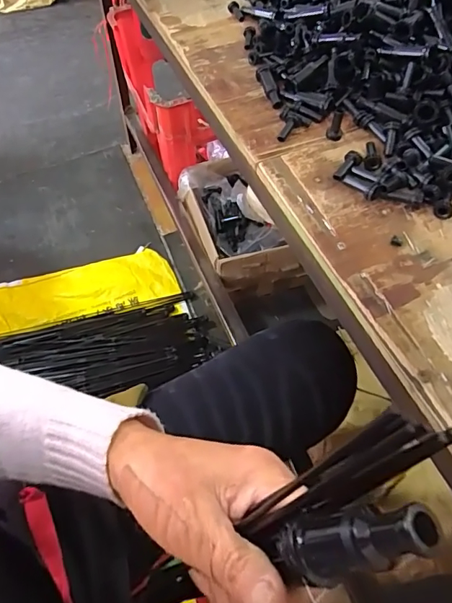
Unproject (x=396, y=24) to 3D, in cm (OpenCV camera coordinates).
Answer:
(20.9, -33.4, 50.4)

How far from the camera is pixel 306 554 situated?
208 mm

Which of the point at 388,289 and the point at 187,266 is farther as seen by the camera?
the point at 187,266

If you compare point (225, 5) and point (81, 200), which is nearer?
point (225, 5)

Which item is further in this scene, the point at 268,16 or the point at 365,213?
the point at 268,16

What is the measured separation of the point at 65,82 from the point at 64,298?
0.947 metres

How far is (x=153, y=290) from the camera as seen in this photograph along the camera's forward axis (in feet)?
4.001

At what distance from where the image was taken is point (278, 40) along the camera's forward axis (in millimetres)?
559

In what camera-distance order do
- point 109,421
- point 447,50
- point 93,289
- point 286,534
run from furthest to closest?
point 93,289
point 447,50
point 109,421
point 286,534

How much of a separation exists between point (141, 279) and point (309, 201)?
834 mm

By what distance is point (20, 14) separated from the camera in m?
1.774

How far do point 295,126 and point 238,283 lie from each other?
63.2 centimetres

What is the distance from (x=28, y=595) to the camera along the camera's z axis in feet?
1.358

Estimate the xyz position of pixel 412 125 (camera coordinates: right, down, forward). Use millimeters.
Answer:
(206, -197, 486)

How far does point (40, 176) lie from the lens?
137.5 centimetres

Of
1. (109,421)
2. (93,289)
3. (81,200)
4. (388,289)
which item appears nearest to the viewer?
(109,421)

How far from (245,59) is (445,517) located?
0.832 metres

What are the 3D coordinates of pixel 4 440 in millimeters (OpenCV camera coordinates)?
(-151, 90, 321)

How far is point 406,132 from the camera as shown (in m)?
0.481

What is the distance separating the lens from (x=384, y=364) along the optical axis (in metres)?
0.398

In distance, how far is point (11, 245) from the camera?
1.279 meters

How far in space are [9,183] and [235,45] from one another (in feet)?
3.487

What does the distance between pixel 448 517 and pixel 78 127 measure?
1.428 meters
